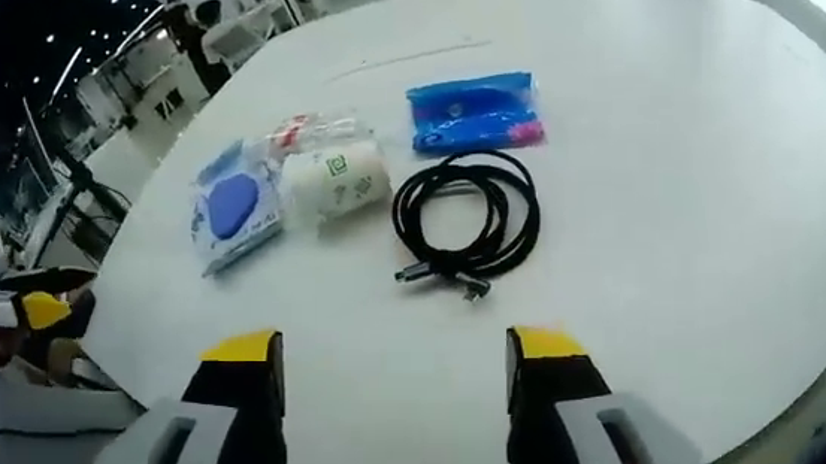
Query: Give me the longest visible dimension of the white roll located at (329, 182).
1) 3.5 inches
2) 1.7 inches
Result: 1
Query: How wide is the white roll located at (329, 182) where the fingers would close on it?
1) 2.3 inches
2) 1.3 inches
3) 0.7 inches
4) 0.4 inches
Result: 1
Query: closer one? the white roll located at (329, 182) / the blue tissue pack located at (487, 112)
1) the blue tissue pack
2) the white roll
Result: 2
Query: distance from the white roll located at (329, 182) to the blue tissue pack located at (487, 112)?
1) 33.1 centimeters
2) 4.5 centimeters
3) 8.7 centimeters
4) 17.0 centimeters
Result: 4
